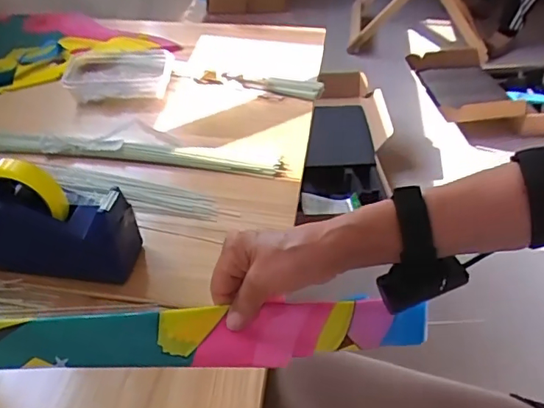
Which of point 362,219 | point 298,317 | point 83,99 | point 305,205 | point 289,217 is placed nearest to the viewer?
point 362,219

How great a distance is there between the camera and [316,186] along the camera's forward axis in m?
1.424

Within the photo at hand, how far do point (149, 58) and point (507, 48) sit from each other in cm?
160.0

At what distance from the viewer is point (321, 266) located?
0.405m

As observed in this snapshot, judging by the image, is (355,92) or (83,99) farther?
(355,92)

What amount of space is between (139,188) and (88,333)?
30.7 cm

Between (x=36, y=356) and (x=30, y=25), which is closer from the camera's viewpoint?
(x=36, y=356)

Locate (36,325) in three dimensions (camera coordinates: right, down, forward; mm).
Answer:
(-193, 99, 412)

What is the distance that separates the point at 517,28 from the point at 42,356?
2.039 m

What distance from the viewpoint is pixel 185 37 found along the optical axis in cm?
114.5

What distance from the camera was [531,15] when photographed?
6.213ft

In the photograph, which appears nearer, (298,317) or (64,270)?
(298,317)

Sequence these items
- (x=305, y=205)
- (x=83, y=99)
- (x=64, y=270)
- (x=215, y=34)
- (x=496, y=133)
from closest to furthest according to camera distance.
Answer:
(x=64, y=270)
(x=83, y=99)
(x=215, y=34)
(x=305, y=205)
(x=496, y=133)

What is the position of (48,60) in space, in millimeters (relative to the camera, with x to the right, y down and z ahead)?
(-430, -276, 969)

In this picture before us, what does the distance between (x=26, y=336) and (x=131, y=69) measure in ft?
2.024

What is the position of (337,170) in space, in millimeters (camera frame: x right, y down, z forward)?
(178, -91, 1404)

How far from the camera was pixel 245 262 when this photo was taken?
1.388 feet

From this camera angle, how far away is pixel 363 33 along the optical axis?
194.4 cm

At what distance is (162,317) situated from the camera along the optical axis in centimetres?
42.8

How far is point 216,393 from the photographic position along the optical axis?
449 mm

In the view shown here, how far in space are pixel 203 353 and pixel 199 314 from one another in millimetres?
33

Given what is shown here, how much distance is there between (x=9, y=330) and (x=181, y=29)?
871 mm

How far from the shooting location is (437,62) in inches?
72.36
